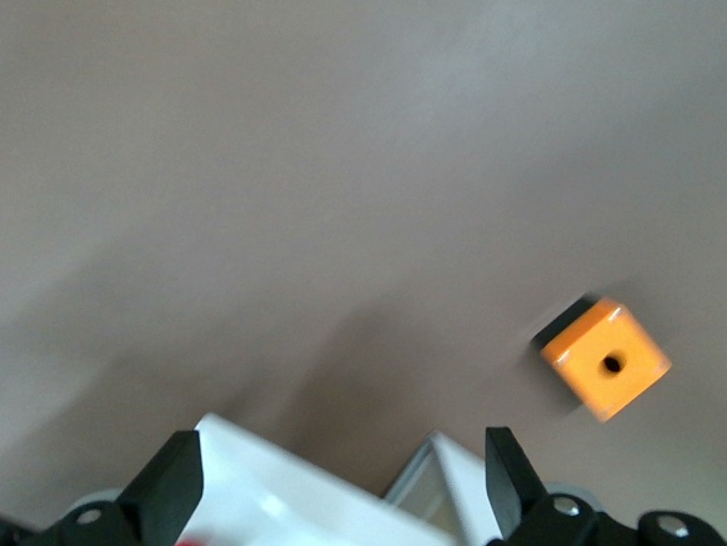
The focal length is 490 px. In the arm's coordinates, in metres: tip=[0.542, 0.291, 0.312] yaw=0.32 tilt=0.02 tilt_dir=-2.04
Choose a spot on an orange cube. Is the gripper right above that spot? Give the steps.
Orange cube: at (606, 357)
Going straight down, the gripper lands at: (364, 282)
Offset right in the picture ~ 0.217 m
Offset up in the picture ~ -0.064 m
Picture right, in the arm's axes = (cos(yaw), sin(yaw)) = (cos(0.32), sin(0.32)) = (0.949, 0.315)
Picture up, in the arm's axes = (-sin(yaw), cos(yaw)) = (-0.315, 0.949)
Move = offset right * picture right + offset up * picture up = 0.217 * (0.949, 0.315) + (-0.064) * (-0.315, 0.949) = (0.226, 0.008) m
Goal = tip + move = (0.542, 0.291) + (0.226, 0.008) = (0.768, 0.299) m
Length of the move = sqrt(0.226**2 + 0.008**2) = 0.226 m
Lined up (within 0.02 m)? 0.226 >= 0.02, so no
